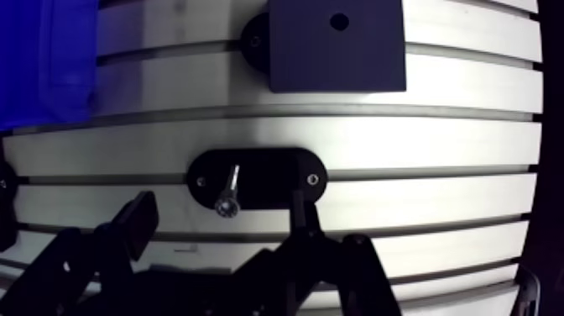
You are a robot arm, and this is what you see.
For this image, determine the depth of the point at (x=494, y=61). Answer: 230 millimeters
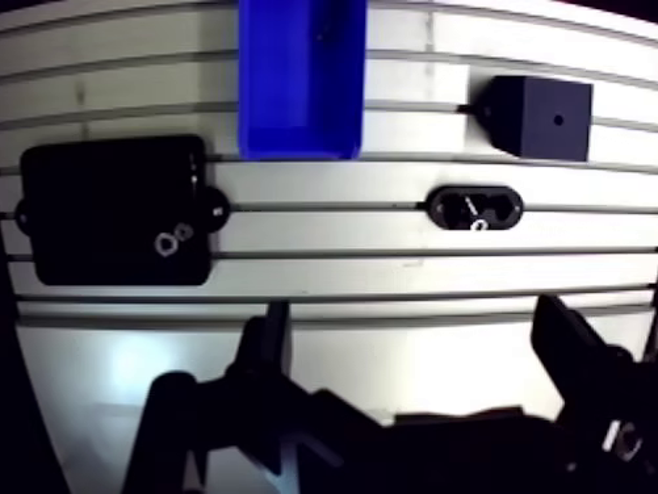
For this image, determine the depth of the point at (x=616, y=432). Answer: 627 millimeters
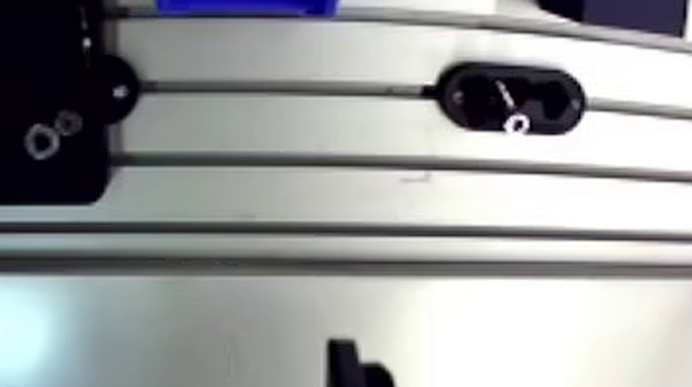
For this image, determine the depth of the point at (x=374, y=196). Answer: 520 millimeters
